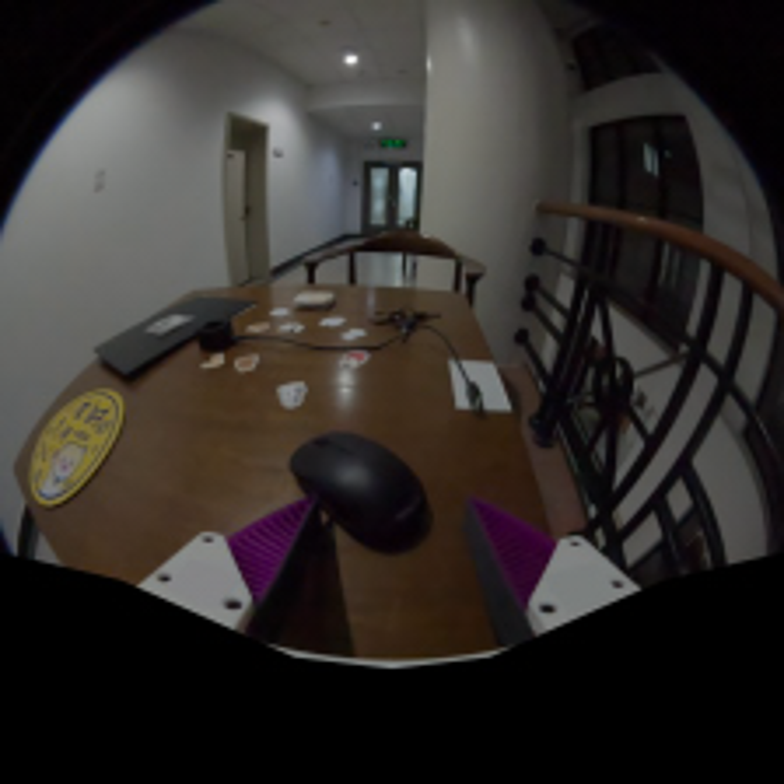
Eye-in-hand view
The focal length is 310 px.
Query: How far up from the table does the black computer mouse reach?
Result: 4.7 cm
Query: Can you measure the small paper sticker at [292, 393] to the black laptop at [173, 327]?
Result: 33.5 cm
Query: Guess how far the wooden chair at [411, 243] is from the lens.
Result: 120.9 cm
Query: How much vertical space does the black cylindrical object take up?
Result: 3.1 cm
